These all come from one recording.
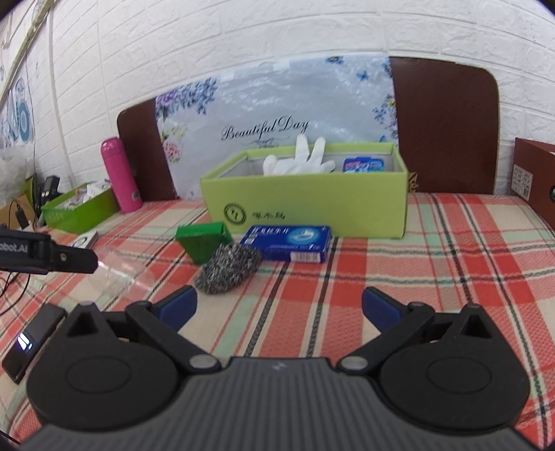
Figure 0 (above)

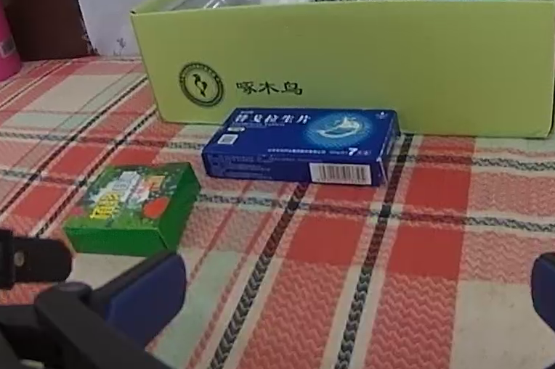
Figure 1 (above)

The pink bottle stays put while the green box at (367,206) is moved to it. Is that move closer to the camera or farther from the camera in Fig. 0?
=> Farther.
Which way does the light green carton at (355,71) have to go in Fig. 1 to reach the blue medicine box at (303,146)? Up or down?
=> Down.
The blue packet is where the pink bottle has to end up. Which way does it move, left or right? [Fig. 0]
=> Right.
